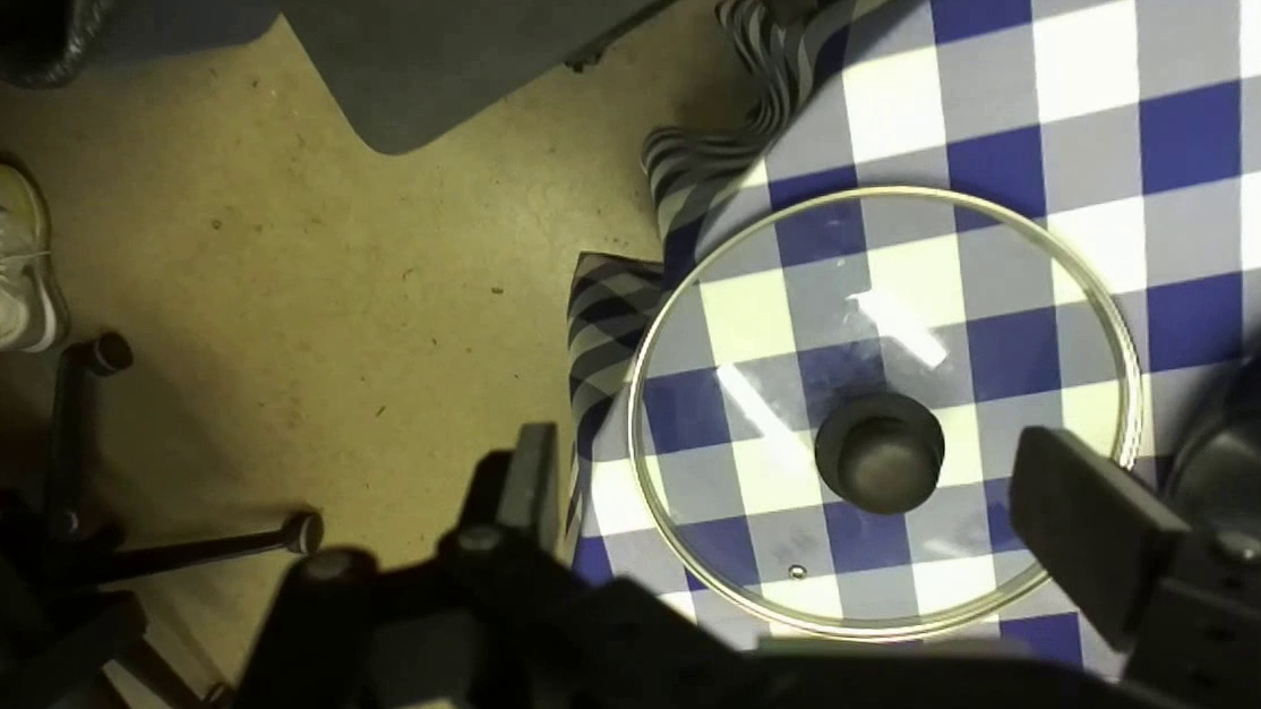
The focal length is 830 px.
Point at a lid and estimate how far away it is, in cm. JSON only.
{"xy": [893, 327], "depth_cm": 41.1}
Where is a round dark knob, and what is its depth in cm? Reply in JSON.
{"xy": [878, 437], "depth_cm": 37.6}
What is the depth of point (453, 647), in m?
0.11
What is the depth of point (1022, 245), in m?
0.39
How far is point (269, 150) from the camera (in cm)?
132.7
